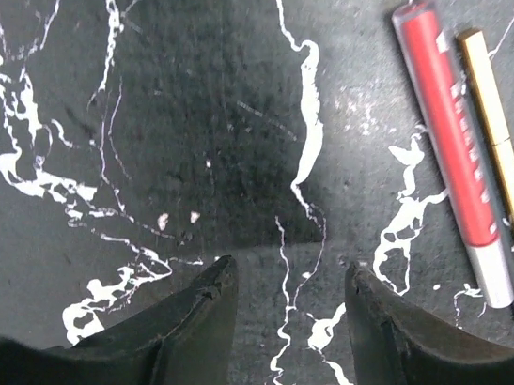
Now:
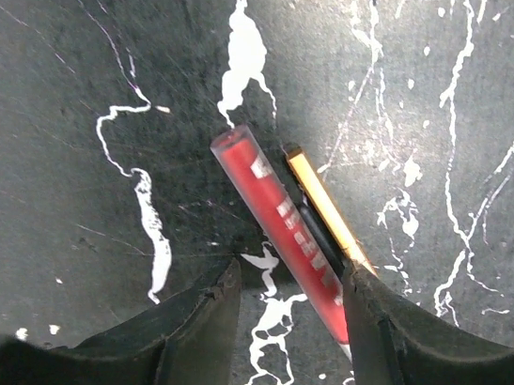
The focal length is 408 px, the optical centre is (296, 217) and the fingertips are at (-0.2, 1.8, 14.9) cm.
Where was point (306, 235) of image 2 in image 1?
[469, 122]
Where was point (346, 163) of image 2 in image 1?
[512, 50]
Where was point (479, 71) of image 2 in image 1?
out of view
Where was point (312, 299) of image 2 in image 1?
[455, 196]
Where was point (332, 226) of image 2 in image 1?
[488, 118]
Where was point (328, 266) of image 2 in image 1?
[481, 160]
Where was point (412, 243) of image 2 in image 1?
out of view
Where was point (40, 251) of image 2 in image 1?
[197, 129]
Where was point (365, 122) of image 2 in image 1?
out of view
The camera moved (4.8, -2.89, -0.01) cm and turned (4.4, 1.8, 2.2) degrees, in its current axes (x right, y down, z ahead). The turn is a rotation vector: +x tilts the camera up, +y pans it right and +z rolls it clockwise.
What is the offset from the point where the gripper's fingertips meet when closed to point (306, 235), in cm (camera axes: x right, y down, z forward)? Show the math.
In image 1: (469, 122)
Lens distortion: small
With the camera's turn undone = (469, 122) rotated by (-4.4, -1.8, -2.2) degrees = (449, 149)
Disparity in x = 449 − 306 = 143 px
Pixels from centre = 449 − 296 = 153 px
Depth = (focal length × move right − pixels from centre × move ahead) / disparity = (408 × 4.8 − 153 × (-0.01)) / 143 = (1958.4 − (-1.53)) / 143 = 1959.93 / 143 = 13.7 cm
Right of the camera = (x − centre x) × depth / focal length = (306 − 296) × 13.7 / 408 = 0.3 cm
Down from the camera = (y − centre y) × depth / focal length = (235 − 217) × 13.7 / 408 = 0.6 cm
From the fingertips = (right, down, depth) − fingertips = (0.3, 0.6, 13.7) − (-0.2, 1.8, 14.9) = (0.5, -1.2, -1.2) cm
Would closing now pinch that exact spot? maybe
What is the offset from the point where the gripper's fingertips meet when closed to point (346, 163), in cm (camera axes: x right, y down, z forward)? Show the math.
In image 1: (512, 50)
Lens distortion: small
With the camera's turn undone = (512, 50) rotated by (-4.4, -1.8, -2.2) degrees = (484, 80)
Disparity in x = 484 − 346 = 138 px
Pixels from centre = 484 − 296 = 188 px
Depth = (focal length × move right − pixels from centre × move ahead) / disparity = (408 × 4.8 − 188 × (-0.01)) / 138 = (1958.4 − (-1.88)) / 138 = 1960.28 / 138 = 14.2 cm
Right of the camera = (x − centre x) × depth / focal length = (346 − 296) × 14.2 / 408 = 1.7 cm
Down from the camera = (y − centre y) × depth / focal length = (163 − 217) × 14.2 / 408 = -1.9 cm
From the fingertips = (right, down, depth) − fingertips = (1.7, -1.9, 14.2) − (-0.2, 1.8, 14.9) = (1.9, -3.7, -0.7) cm
Would closing now pinch that exact spot? no
